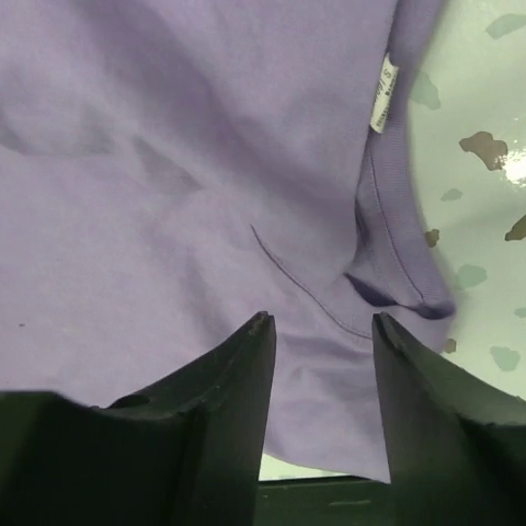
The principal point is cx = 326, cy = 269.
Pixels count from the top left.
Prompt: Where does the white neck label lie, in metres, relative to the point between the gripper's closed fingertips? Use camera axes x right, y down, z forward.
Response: (0.024, -0.085, 0.016)

